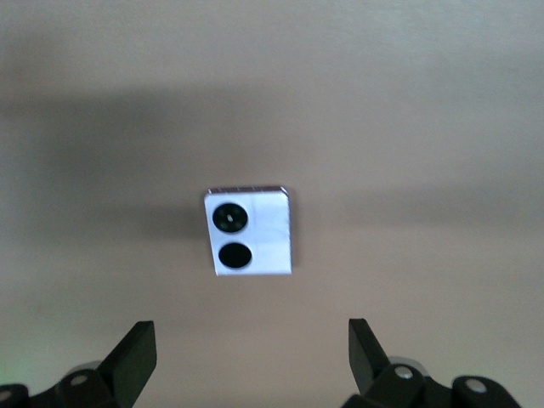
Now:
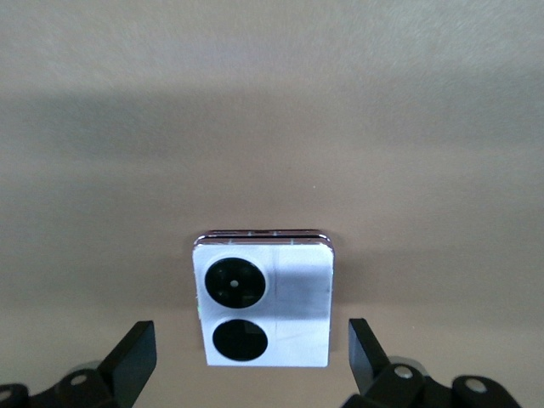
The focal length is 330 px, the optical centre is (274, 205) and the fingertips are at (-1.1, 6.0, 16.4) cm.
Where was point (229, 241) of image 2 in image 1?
[225, 193]
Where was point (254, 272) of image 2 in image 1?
[241, 211]
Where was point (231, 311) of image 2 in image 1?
[229, 237]
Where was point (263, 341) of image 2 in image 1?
[249, 255]
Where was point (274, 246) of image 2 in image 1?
[252, 195]
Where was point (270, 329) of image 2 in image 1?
[253, 247]
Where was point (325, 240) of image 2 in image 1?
[284, 191]
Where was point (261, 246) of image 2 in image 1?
[245, 196]
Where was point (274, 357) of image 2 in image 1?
[257, 266]
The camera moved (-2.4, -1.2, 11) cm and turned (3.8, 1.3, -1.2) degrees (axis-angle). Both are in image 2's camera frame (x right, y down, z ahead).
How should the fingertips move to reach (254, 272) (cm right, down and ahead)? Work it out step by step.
Match in image 1: (241, 211)
Lens distortion: small
Corrected for the turn = (241, 211) rotated by (-3.8, -1.3, 1.2) degrees = (233, 232)
Parallax in y = 232 − 272 = -40 px
Pixels from centre = 232 − 205 = 27 px
Depth = (focal length × move down − pixels from centre × move ahead) ÷ parallax = (330 × (-1.2) − 27 × 11) ÷ (-40) = (-396 − 297) ÷ (-40) = -693 ÷ (-40) = 17.3 cm
Right of the camera = (x − centre x) × depth ÷ focal length = (254 − 274) × 17.3 ÷ 330 = -1.0 cm
Down from the camera = (y − centre y) × depth ÷ focal length = (272 − 205) × 17.3 ÷ 330 = 3.5 cm
Offset = (right, down, depth) − fingertips = (-1.0, 3.5, 17.3) − (-1.1, 6.0, 16.4) = (0.1, -2.5, 0.9) cm
Between the fingers? no
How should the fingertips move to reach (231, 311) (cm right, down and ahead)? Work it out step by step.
Match in image 1: (229, 237)
Lens distortion: small
Corrected for the turn = (229, 237) rotated by (-3.8, -1.3, 1.2) degrees = (220, 258)
Parallax in y = 258 − 311 = -53 px
Pixels from centre = 258 − 205 = 53 px
Depth = (focal length × move down − pixels from centre × move ahead) ÷ parallax = (330 × (-1.2) − 53 × 11) ÷ (-53) = (-396 − 583) ÷ (-53) = -979 ÷ (-53) = 18.5 cm
Right of the camera = (x − centre x) × depth ÷ focal length = (231 − 274) × 18.5 ÷ 330 = -2.4 cm
Down from the camera = (y − centre y) × depth ÷ focal length = (311 − 205) × 18.5 ÷ 330 = 5.9 cm
Offset = (right, down, depth) − fingertips = (-2.4, 5.9, 18.5) − (-1.1, 6.0, 16.4) = (-1.3, -0.1, 2.1) cm
Between the fingers? no
